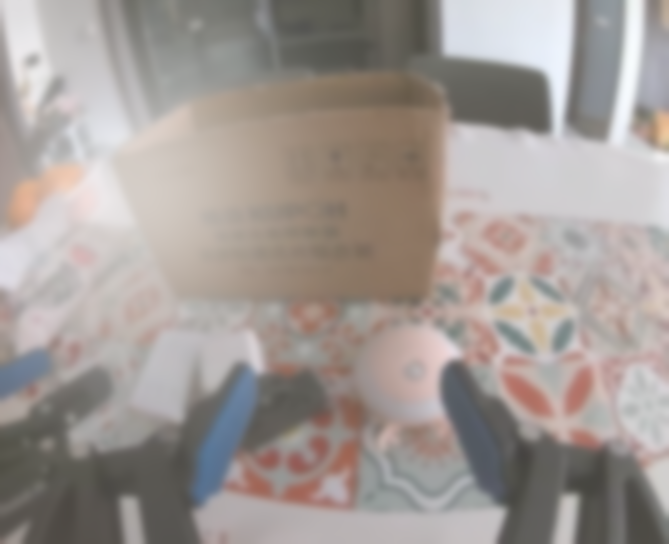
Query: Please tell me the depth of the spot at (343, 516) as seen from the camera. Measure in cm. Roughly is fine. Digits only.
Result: 15
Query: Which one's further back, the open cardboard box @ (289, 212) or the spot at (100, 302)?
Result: spot at (100, 302)
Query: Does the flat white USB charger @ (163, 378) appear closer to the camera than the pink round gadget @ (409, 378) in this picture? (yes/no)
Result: no
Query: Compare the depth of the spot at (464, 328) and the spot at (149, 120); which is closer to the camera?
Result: spot at (464, 328)
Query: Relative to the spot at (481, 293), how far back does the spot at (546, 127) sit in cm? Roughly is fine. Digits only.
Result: 35
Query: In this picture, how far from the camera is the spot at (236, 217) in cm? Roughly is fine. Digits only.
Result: 21
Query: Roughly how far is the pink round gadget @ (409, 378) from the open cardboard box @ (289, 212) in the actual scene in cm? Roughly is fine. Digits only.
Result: 12
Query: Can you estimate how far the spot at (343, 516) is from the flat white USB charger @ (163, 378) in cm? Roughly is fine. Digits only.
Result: 16
